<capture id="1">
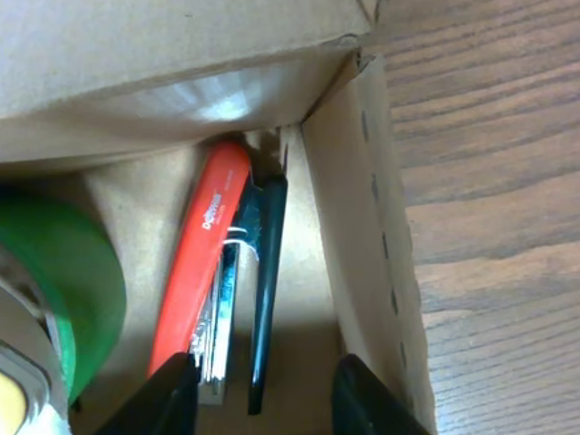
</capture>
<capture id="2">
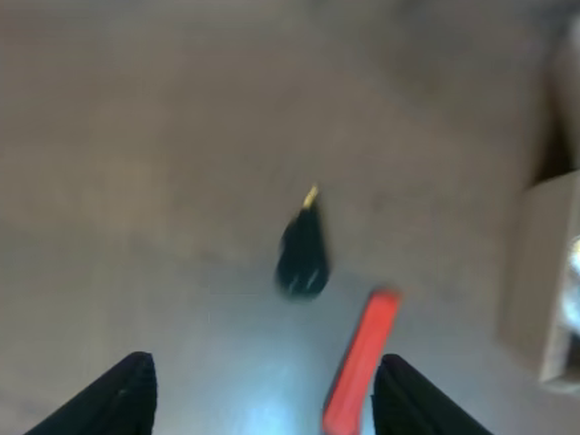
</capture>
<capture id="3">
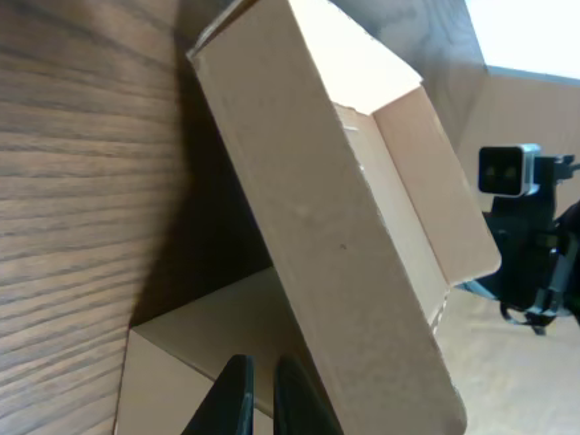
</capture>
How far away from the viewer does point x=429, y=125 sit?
Somewhere near 11.5 in.
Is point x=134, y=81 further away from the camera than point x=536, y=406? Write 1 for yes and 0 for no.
0
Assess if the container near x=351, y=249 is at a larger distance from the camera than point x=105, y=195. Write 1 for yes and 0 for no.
0
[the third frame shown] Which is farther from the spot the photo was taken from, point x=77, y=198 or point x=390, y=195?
Point x=390, y=195 is deeper.
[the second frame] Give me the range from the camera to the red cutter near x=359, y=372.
That's 14.9 in.
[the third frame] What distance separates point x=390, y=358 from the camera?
4.5 in from the camera.
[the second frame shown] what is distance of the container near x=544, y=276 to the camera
Somewhere near 12.4 in.
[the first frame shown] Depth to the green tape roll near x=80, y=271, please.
Its depth is about 5.5 in.
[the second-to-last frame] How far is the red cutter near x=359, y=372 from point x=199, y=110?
About 11.2 in.
